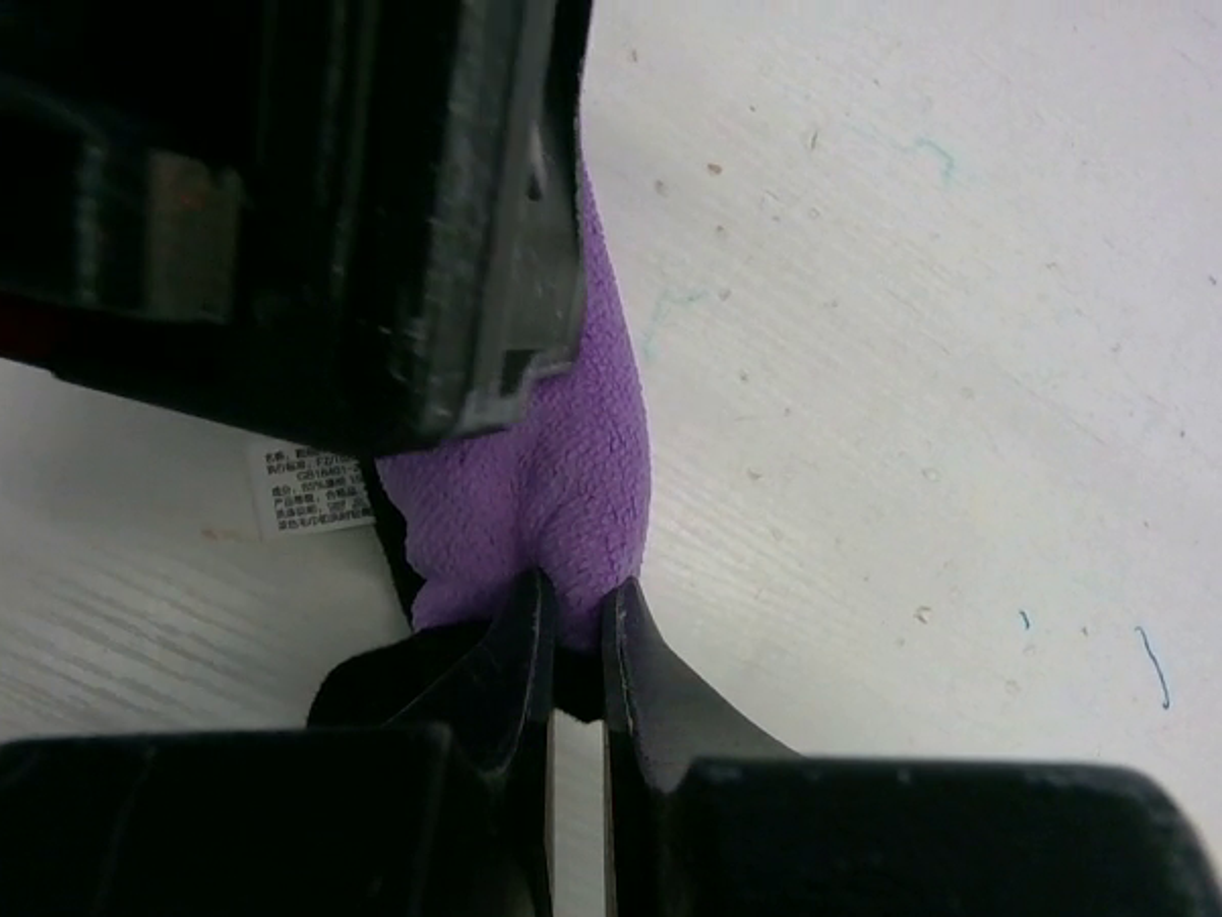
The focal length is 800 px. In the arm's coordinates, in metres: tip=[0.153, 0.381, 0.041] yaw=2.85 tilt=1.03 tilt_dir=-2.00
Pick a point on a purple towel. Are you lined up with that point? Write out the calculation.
Purple towel: pixel (545, 493)
Spot straight below the gripper: (550, 600)
Offset right in the image ≈ -0.008 m
Offset up in the image ≈ 0.017 m
Image right, in the arm's axes = (cos(yaw), sin(yaw)) = (cos(2.85), sin(2.85)) = (-0.958, 0.287)
Image up, in the arm's axes = (-sin(yaw), cos(yaw)) = (-0.287, -0.958)
Move = offset right × image right + offset up × image up = -0.008 × (-0.958, 0.287) + 0.017 × (-0.287, -0.958) = (0.003, -0.019) m
Goal = tip + move = (0.153, 0.381) + (0.003, -0.019) = (0.156, 0.362) m
Distance to move = √(0.003² + (-0.019)²) = 0.019 m
Lined up (within 0.02 m)? 0.019 < 0.02, so yes
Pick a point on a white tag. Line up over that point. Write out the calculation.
White tag: pixel (312, 488)
Spot straight below the gripper: (550, 600)
Offset right in the image ≈ -0.052 m
Offset up in the image ≈ 0.023 m
Image right, in the arm's axes = (cos(yaw), sin(yaw)) = (cos(2.85), sin(2.85)) = (-0.958, 0.287)
Image up, in the arm's axes = (-sin(yaw), cos(yaw)) = (-0.287, -0.958)
Move = offset right × image right + offset up × image up = -0.052 × (-0.958, 0.287) + 0.023 × (-0.287, -0.958) = (0.043, -0.037) m
Goal = tip + move = (0.153, 0.381) + (0.043, -0.037) = (0.196, 0.344) m
Distance to move = √(0.043² + (-0.037)²) = 0.057 m
Already lined up (within 0.02 m)? 0.057 ≥ 0.02, so no
